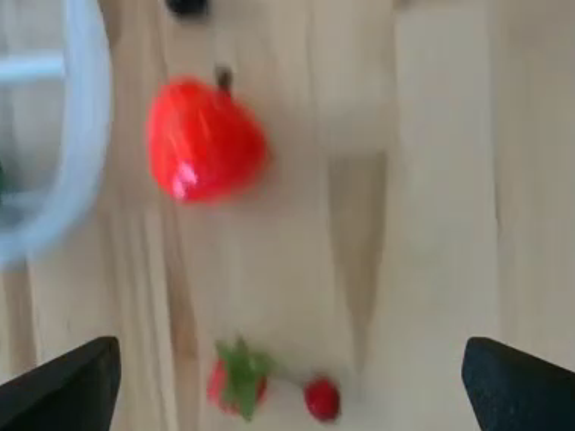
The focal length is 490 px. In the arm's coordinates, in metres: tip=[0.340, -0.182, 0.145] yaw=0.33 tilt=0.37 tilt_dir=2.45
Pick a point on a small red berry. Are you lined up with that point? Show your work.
Small red berry: pixel (323, 398)
Spot straight below the gripper: (337, 304)
Error right in the picture ≈ -0.006 m
Error up in the picture ≈ -0.048 m
Picture right, in the arm's axes = (cos(yaw), sin(yaw)) = (cos(0.33), sin(0.33)) = (0.946, 0.324)
Picture up, in the arm's axes = (-sin(yaw), cos(yaw)) = (-0.324, 0.946)
Move = error right * picture right + error up * picture up = -0.006 * (0.946, 0.324) + (-0.048) * (-0.324, 0.946) = (0.010, -0.047) m
Goal = tip + move = (0.340, -0.182) + (0.010, -0.047) = (0.350, -0.229) m
Distance to move = sqrt(0.010^2 + (-0.047)^2) = 0.048 m
Lined up (within 0.02 m)? 0.048 >= 0.02, so no
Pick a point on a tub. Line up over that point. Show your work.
Tub: pixel (81, 137)
Spot straight below the gripper: (337, 304)
Error right in the picture ≈ -0.143 m
Error up in the picture ≈ 0.094 m
Picture right, in the arm's axes = (cos(yaw), sin(yaw)) = (cos(0.33), sin(0.33)) = (0.946, 0.324)
Picture up, in the arm's axes = (-sin(yaw), cos(yaw)) = (-0.324, 0.946)
Move = error right * picture right + error up * picture up = -0.143 * (0.946, 0.324) + 0.094 * (-0.324, 0.946) = (-0.166, 0.043) m
Goal = tip + move = (0.340, -0.182) + (-0.166, 0.043) = (0.174, -0.139) m
Distance to move = sqrt((-0.166)^2 + 0.043^2) = 0.171 m
Lined up already (within 0.02 m)? 0.171 >= 0.02, so no
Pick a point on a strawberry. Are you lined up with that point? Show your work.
Strawberry: pixel (241, 378)
Spot straight below the gripper: (337, 304)
Error right in the picture ≈ -0.050 m
Error up in the picture ≈ -0.040 m
Picture right, in the arm's axes = (cos(yaw), sin(yaw)) = (cos(0.33), sin(0.33)) = (0.946, 0.324)
Picture up, in the arm's axes = (-sin(yaw), cos(yaw)) = (-0.324, 0.946)
Move = error right * picture right + error up * picture up = -0.050 * (0.946, 0.324) + (-0.040) * (-0.324, 0.946) = (-0.034, -0.054) m
Goal = tip + move = (0.340, -0.182) + (-0.034, -0.054) = (0.306, -0.236) m
Distance to move = sqrt((-0.034)^2 + (-0.054)^2) = 0.064 m
Lined up (within 0.02 m)? 0.064 >= 0.02, so no
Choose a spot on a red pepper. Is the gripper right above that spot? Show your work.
Red pepper: pixel (205, 140)
Spot straight below the gripper: (337, 304)
Error right in the picture ≈ -0.056 m
Error up in the picture ≈ 0.077 m
Picture right, in the arm's axes = (cos(yaw), sin(yaw)) = (cos(0.33), sin(0.33)) = (0.946, 0.324)
Picture up, in the arm's axes = (-sin(yaw), cos(yaw)) = (-0.324, 0.946)
Move = error right * picture right + error up * picture up = -0.056 * (0.946, 0.324) + 0.077 * (-0.324, 0.946) = (-0.078, 0.055) m
Goal = tip + move = (0.340, -0.182) + (-0.078, 0.055) = (0.262, -0.127) m
Distance to move = sqrt((-0.078)^2 + 0.055^2) = 0.095 m
Lined up (within 0.02 m)? 0.095 >= 0.02, so no
